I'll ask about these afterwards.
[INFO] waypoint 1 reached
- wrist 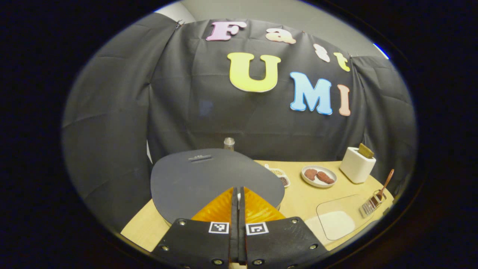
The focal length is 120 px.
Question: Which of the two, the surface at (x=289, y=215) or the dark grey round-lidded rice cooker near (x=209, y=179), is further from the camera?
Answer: the surface at (x=289, y=215)

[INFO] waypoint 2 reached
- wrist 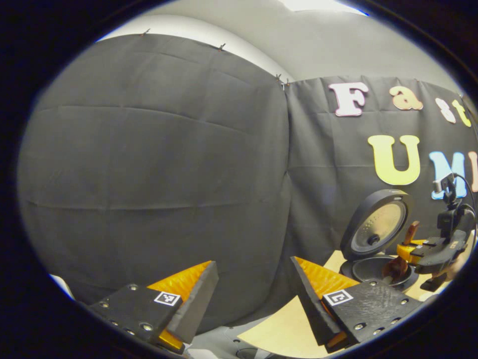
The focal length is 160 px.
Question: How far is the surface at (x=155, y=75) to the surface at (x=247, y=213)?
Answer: approx. 89.4 cm

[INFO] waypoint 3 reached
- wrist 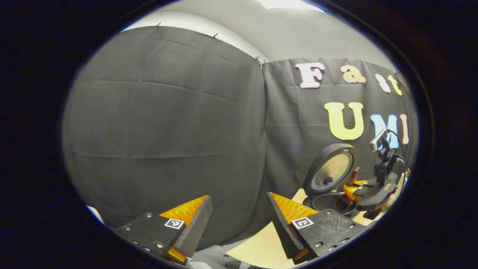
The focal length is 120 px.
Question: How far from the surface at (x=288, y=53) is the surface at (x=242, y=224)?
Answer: approx. 387.3 cm

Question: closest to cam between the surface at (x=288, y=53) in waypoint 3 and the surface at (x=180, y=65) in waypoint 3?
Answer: the surface at (x=180, y=65) in waypoint 3

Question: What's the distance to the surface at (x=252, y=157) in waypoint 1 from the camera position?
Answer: approx. 76.1 cm

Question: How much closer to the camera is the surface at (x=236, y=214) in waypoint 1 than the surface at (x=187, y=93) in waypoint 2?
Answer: 52.4 cm

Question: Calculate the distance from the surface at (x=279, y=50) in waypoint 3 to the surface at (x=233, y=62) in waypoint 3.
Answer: approx. 249.4 cm

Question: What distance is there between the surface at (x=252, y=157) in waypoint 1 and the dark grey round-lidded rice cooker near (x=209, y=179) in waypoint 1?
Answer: approx. 60.0 cm

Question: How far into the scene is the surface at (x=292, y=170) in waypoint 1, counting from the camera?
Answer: approx. 57.5 cm

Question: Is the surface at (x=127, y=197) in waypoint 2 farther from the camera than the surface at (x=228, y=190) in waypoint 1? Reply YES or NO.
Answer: YES

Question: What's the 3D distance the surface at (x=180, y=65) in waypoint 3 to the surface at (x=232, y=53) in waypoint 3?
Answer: approx. 58.9 cm

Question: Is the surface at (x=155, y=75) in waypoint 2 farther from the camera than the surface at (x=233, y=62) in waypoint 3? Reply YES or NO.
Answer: NO

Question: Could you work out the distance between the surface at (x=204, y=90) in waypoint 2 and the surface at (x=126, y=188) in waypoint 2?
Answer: approx. 60.5 cm

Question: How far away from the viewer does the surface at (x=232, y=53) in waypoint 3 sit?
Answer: approx. 86.1 cm

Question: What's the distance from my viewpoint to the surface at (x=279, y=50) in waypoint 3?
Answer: approx. 220.0 cm

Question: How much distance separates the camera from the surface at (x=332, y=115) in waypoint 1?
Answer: approx. 70.4 cm

